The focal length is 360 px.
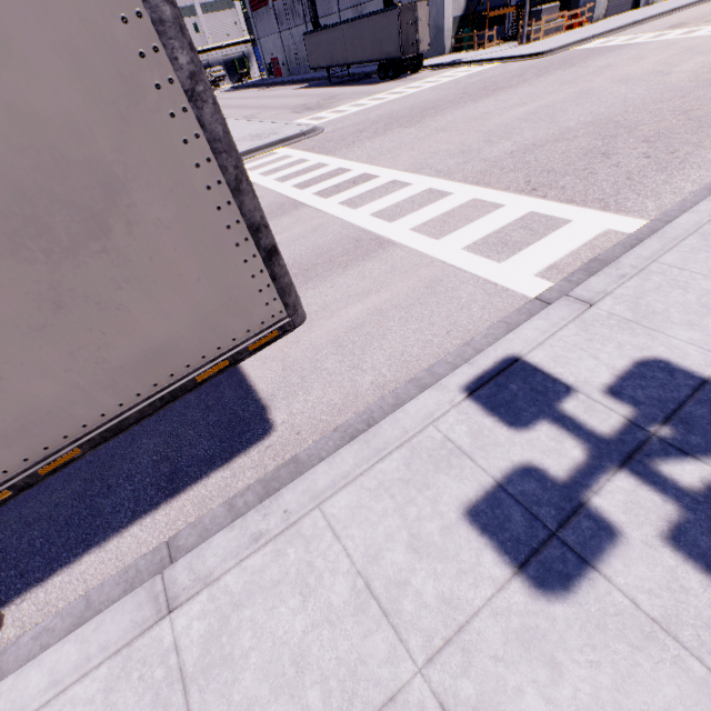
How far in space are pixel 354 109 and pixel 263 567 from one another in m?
23.0

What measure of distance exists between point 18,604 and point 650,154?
40.3 ft

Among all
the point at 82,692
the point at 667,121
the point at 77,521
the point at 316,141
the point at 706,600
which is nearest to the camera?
the point at 706,600

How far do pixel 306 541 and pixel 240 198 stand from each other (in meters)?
2.49

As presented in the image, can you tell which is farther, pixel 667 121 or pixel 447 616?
pixel 667 121

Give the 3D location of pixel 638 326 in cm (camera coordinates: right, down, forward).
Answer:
(300, -31, 378)

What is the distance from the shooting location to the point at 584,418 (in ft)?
10.2

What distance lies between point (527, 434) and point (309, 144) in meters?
15.7

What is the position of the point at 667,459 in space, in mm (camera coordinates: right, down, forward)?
(2385, 795, 2721)

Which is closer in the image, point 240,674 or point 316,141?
point 240,674

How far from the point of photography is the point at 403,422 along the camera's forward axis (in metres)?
3.38

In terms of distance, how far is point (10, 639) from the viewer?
2.87 m

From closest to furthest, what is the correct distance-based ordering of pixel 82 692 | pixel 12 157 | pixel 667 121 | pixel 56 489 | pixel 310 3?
pixel 12 157, pixel 82 692, pixel 56 489, pixel 667 121, pixel 310 3

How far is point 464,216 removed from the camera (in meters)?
7.16

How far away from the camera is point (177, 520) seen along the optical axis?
3.38 metres

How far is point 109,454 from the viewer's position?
414 centimetres

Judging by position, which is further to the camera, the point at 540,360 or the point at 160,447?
the point at 160,447

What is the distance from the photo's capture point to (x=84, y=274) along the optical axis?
192 cm

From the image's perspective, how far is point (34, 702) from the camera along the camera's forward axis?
2293 mm

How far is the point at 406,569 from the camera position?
249 centimetres

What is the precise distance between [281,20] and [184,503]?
65.6 m

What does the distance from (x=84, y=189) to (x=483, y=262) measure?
5294 millimetres

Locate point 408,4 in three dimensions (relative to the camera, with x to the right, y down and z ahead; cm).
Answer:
(354, -2349, 2383)
